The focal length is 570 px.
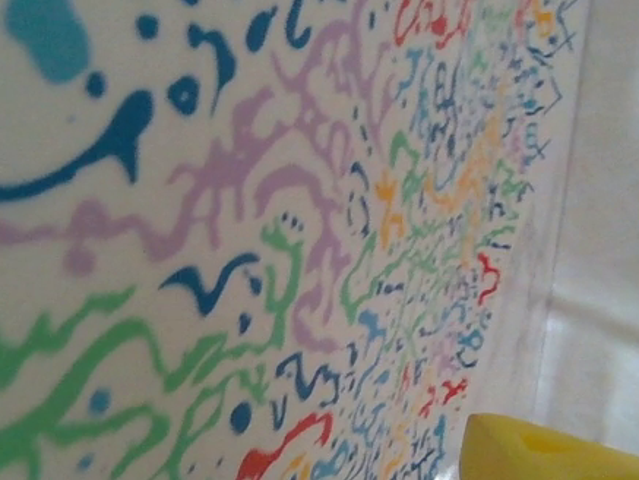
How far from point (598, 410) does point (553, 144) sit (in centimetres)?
28.7

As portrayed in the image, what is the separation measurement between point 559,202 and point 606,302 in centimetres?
9.5

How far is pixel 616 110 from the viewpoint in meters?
0.311

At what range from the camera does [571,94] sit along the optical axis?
0.983 feet

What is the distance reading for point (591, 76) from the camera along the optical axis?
1.006 feet

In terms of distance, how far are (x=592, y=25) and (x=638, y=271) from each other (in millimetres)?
161

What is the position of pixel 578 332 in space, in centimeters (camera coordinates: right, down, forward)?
(19.4, 7.0, 43.4)

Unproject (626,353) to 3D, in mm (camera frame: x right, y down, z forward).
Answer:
(222, 82, 417)

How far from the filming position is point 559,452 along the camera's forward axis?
76 millimetres

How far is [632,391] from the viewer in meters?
0.438

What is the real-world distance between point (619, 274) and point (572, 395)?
0.521ft

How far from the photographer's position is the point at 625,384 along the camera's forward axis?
43.9 cm

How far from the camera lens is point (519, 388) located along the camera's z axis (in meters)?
0.447

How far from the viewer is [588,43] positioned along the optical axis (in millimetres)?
296

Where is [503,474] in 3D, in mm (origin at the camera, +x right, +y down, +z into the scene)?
(25, 32, 76)

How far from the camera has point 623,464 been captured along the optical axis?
0.072m
